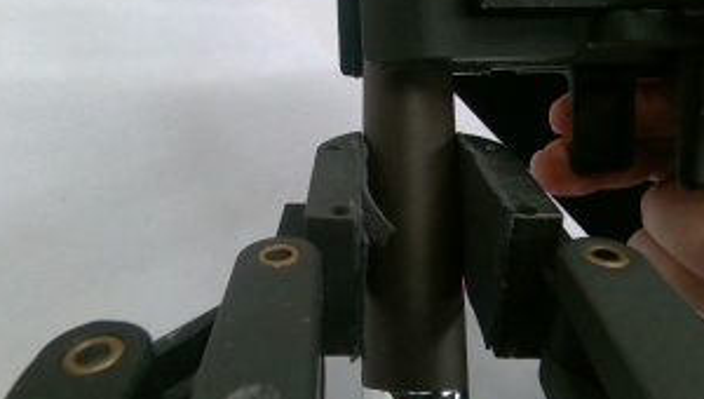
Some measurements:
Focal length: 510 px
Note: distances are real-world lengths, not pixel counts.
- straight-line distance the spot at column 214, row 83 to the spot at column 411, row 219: 16.2 cm.
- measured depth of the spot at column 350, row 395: 17.2 cm.
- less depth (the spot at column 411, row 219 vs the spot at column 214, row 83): The spot at column 411, row 219.
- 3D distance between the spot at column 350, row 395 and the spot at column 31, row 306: 9.8 cm.
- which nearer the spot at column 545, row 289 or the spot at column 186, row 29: The spot at column 545, row 289.
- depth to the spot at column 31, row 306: 12.9 cm.
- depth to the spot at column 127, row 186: 16.6 cm.
